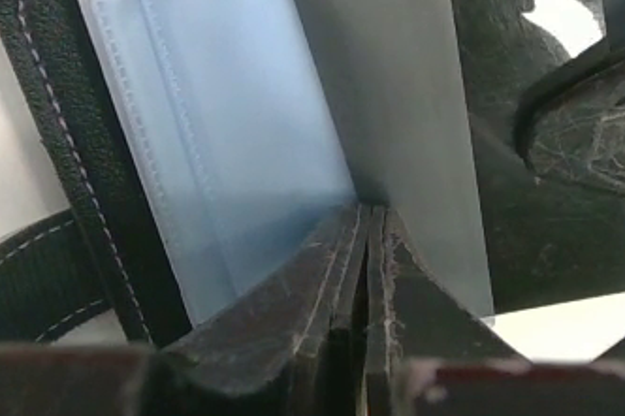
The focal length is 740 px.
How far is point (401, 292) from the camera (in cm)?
9.4
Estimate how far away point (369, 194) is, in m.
0.147
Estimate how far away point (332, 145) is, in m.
0.141
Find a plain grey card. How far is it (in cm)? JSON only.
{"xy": [375, 6], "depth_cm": 13.5}
